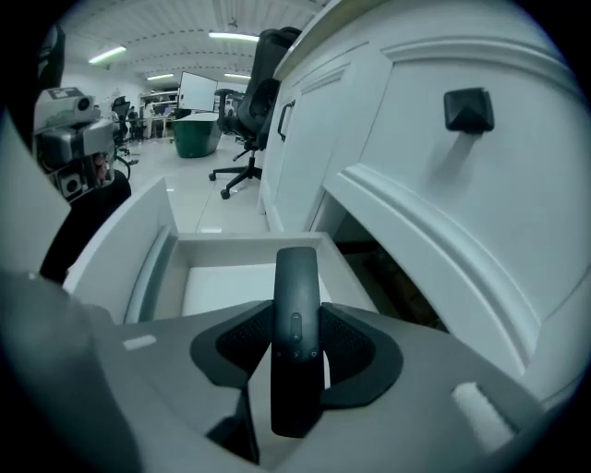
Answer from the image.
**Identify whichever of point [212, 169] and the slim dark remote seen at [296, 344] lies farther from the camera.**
Point [212, 169]

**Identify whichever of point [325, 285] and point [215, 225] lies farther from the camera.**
Point [215, 225]

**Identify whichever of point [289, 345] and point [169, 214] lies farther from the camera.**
Point [169, 214]

